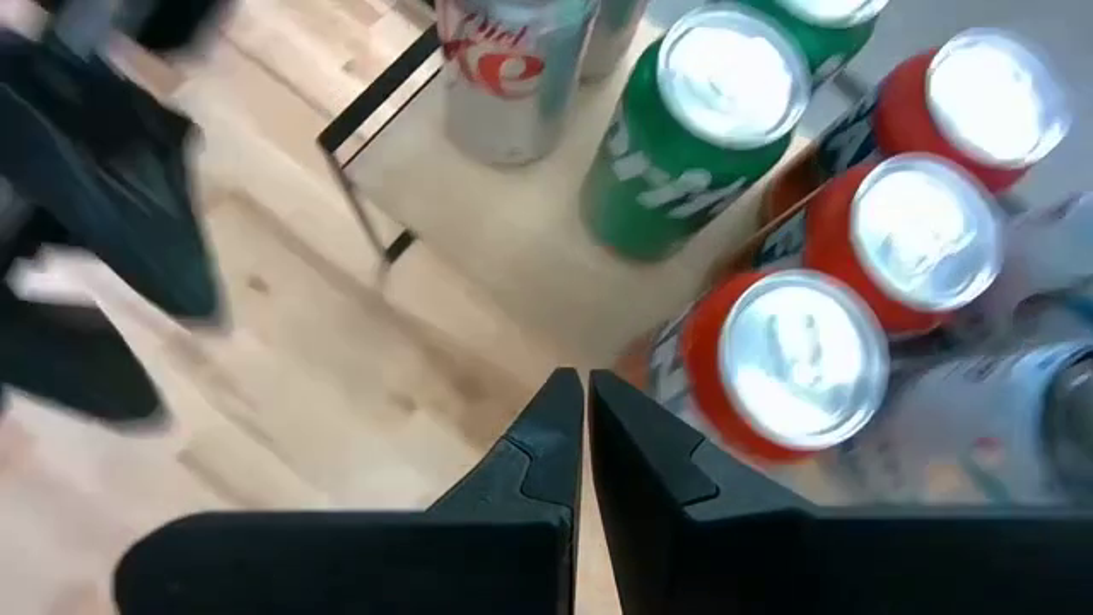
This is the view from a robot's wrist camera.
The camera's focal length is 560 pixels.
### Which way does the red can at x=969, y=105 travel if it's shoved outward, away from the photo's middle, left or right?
Right

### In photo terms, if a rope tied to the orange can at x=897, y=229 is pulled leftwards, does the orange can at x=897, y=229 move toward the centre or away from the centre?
Toward the centre

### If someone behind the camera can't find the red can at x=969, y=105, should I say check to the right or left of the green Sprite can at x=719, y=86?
Right

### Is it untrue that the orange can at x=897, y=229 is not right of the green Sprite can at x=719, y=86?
Yes

